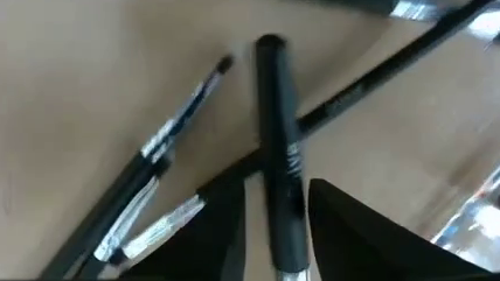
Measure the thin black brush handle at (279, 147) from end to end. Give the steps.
True size: about 6.6 cm
Edge pixels: (272, 35), (288, 272)
Size in the image = sqrt((288 - 272)^2 + (272 - 35)^2) = 238 px
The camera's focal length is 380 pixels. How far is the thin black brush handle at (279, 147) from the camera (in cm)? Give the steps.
Distance = focal length * true size / size in the image = 380 * 6.6 / 238 = 10.5 cm
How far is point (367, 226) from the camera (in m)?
0.076
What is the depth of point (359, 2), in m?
0.112
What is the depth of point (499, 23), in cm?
12.4
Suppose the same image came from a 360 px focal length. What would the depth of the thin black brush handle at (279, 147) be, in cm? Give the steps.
Distance = focal length * true size / size in the image = 360 * 6.6 / 238 = 10.0 cm
